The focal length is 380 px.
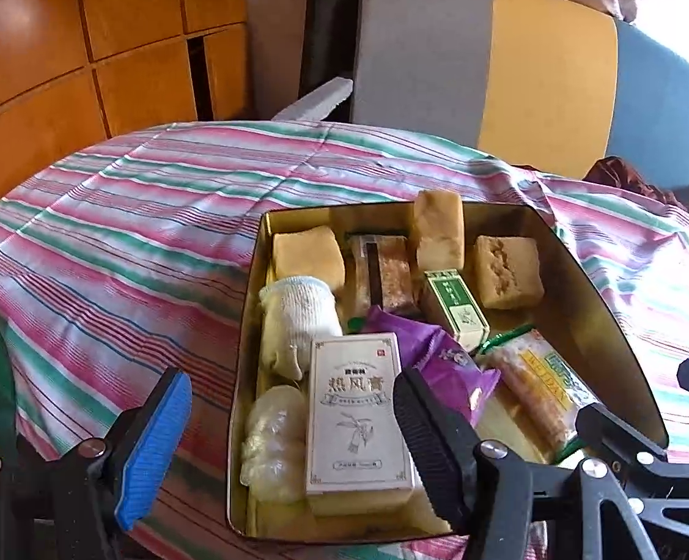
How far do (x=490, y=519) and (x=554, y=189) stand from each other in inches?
24.90

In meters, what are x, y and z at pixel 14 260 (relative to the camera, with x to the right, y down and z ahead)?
(-0.426, -0.023, 0.351)

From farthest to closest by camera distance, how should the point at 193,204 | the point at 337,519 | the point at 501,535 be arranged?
the point at 193,204 → the point at 337,519 → the point at 501,535

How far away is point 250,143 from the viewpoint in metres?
0.575

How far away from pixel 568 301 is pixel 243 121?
0.577 meters

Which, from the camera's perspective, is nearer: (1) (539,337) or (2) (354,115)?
(1) (539,337)

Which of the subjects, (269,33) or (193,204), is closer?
(193,204)

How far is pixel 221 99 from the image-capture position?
3.706 feet

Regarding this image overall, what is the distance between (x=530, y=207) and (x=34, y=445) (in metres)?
0.508

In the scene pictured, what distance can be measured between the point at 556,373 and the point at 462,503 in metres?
0.218

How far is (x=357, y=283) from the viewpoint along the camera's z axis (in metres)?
0.315

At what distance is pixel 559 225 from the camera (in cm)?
38.5

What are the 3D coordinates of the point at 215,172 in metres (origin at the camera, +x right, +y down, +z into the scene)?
(-0.186, -0.157, 0.510)

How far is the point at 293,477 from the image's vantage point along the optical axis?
17.3cm

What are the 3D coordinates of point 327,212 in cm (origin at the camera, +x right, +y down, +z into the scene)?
(-1.5, -6.2, 34.4)

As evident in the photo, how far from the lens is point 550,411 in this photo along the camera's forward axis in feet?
0.723

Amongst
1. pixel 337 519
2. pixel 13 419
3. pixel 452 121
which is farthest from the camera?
pixel 452 121

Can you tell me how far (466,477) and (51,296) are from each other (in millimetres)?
410

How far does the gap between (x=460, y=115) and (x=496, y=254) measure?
77.4 centimetres

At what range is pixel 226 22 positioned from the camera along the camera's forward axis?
3.471ft

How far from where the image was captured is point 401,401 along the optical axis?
107 millimetres

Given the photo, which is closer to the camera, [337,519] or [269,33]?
[337,519]

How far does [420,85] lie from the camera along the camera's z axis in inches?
36.94
